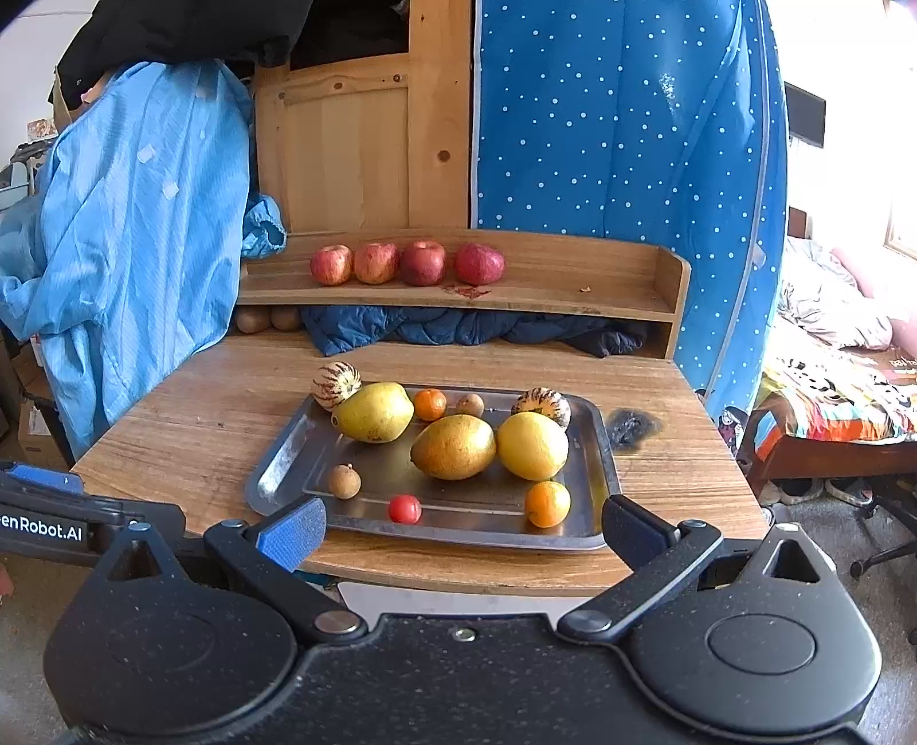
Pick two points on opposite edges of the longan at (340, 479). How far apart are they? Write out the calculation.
True size ≈ 2.8 cm
Edges: (331, 470), (356, 495)
Apparent size = √((356 - 331)² + (495 - 470)²) = 35 px
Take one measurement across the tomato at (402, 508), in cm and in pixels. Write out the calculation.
True size ≈ 2.6 cm
Edges: (387, 507), (422, 510)
Apparent size = √((422 - 387)² + (510 - 507)²) = 35 px
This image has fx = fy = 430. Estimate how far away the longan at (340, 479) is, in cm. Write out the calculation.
Depth = focal length × true size / apparent size = 430 × 2.8 / 35 = 34.4 cm
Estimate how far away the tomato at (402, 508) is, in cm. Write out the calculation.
Depth = focal length × true size / apparent size = 430 × 2.6 / 35 = 31.9 cm
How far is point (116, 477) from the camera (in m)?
0.320
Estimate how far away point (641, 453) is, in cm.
37.8
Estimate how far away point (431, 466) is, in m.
0.329
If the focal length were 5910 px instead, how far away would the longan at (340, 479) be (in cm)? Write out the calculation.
Depth = focal length × true size / apparent size = 5910 × 2.8 / 35 = 472.8 cm
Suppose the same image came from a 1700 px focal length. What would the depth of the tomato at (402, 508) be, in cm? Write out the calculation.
Depth = focal length × true size / apparent size = 1700 × 2.6 / 35 = 126.3 cm
